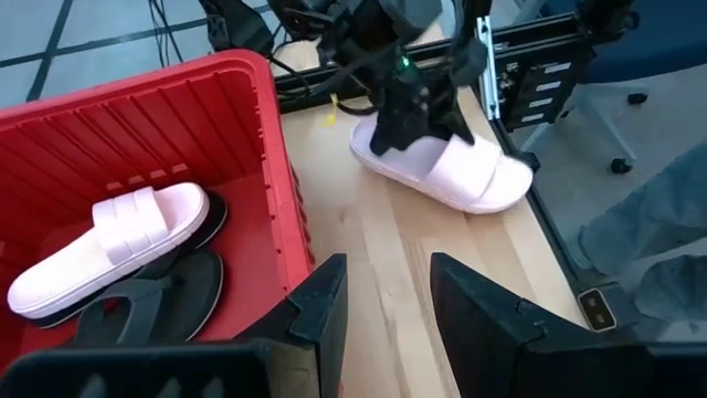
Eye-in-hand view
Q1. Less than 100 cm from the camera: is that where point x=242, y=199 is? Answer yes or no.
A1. yes

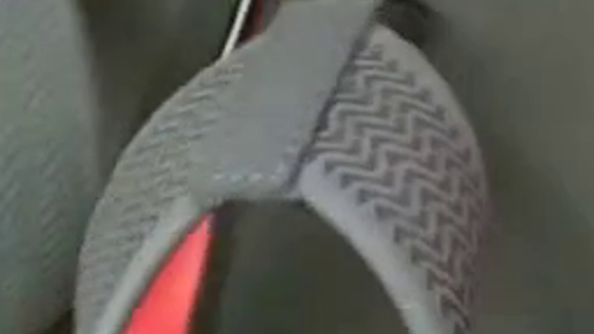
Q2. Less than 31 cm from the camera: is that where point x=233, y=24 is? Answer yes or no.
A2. yes

